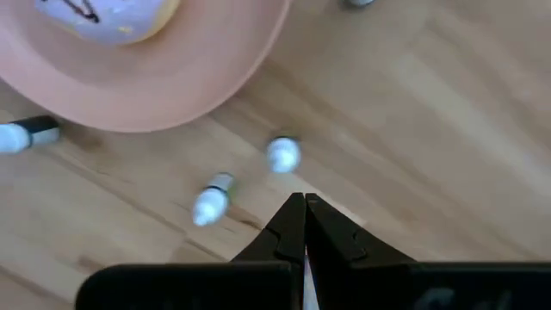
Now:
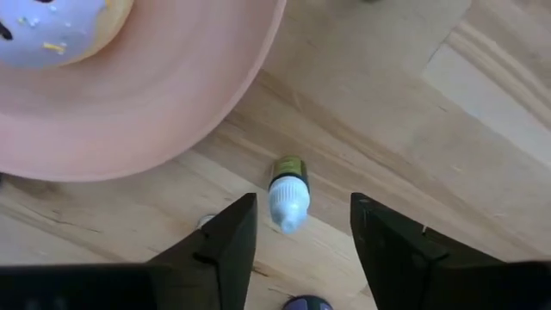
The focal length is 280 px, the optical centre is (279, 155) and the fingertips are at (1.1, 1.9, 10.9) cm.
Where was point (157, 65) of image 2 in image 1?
[191, 50]
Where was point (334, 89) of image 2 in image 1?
[325, 78]
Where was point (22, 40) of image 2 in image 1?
[105, 24]
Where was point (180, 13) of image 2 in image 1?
[212, 12]
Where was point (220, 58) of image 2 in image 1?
[239, 47]
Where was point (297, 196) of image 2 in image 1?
[289, 151]
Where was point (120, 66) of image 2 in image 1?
[164, 50]
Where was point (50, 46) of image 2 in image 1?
[122, 29]
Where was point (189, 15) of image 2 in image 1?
[219, 14]
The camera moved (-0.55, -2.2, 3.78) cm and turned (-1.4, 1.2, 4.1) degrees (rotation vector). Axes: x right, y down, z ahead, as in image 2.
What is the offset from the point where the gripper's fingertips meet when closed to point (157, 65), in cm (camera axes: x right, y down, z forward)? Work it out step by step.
Same point in image 1: (191, 50)
Lens distortion: small
Without the rotation = (191, 50) rotated by (1.4, -1.2, -4.1) degrees = (176, 48)
Parallax in x = 176 − 157 = 19 px
Pixels from centre = 176 − 279 = -103 px
Depth = (focal length × move right − pixels from centre × move ahead) ÷ parallax = (280 × (-0.55) − (-103) × 3.78) ÷ 19 = (-154 − (-389.34)) ÷ 19 = 235.34 ÷ 19 = 12.4 cm
Right of the camera = (x − centre x) × depth ÷ focal length = (157 − 279) × 12.4 ÷ 280 = -5.4 cm
Down from the camera = (y − centre y) × depth ÷ focal length = (65 − 155) × 12.4 ÷ 280 = -4.0 cm
From the fingertips = (right, down, depth) − fingertips = (-5.4, -4.0, 12.4) − (1.1, 1.9, 10.9) = (-6.5, -5.9, 1.5) cm
Would the fingertips close on that exact spot? no
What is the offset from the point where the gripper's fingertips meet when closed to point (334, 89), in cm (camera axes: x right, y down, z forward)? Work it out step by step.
Same point in image 1: (325, 78)
Lens distortion: small
Without the rotation = (325, 78) rotated by (1.4, -1.2, -4.1) degrees = (313, 68)
Parallax in x = 313 − 334 = -21 px
Pixels from centre = 313 − 279 = 34 px
Depth = (focal length × move right − pixels from centre × move ahead) ÷ parallax = (280 × (-0.55) − 34 × 3.78) ÷ (-21) = (-154 − 128.52) ÷ (-21) = -282.52 ÷ (-21) = 13.5 cm
Right of the camera = (x − centre x) × depth ÷ focal length = (334 − 279) × 13.5 ÷ 280 = 2.7 cm
Down from the camera = (y − centre y) × depth ÷ focal length = (89 − 155) × 13.5 ÷ 280 = -3.2 cm
From the fingertips = (right, down, depth) − fingertips = (2.7, -3.2, 13.5) − (1.1, 1.9, 10.9) = (1.6, -5.1, 2.6) cm
Would the fingertips close on that exact spot? no
